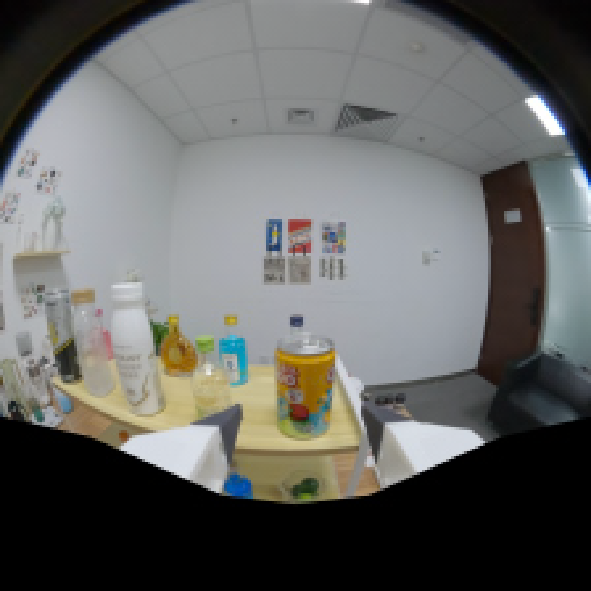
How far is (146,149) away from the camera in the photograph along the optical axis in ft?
4.018

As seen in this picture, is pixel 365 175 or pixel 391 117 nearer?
pixel 391 117

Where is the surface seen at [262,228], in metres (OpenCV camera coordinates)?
(-0.288, -0.599, 1.929)

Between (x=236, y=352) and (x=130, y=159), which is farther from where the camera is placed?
(x=130, y=159)

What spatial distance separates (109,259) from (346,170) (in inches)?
81.51

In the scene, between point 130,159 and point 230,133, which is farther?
point 230,133

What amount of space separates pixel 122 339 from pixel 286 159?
2129 millimetres

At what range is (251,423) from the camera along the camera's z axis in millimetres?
216

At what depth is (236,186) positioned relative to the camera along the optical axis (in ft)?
6.149

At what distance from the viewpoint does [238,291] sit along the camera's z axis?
1.987 metres

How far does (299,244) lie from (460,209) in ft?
6.160

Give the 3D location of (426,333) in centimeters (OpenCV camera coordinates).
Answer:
(134.5, 37.9, 209.1)

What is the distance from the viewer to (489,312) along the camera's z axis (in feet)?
6.734

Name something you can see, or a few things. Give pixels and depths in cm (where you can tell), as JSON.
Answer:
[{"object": "wooden table", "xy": [265, 431], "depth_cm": 20.5}, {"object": "yellow orange-juice can", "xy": [304, 386], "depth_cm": 18.3}, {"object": "shelf", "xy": [40, 254]}, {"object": "amber bottle", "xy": [175, 346], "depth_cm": 30.1}, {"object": "tall white bottle", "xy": [133, 349], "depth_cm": 18.6}, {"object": "brown door", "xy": [510, 270]}]

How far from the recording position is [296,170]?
6.142 ft

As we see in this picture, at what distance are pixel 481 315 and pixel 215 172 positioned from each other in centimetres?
331.9

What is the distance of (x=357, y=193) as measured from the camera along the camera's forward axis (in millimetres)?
1910

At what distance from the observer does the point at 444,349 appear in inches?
83.67
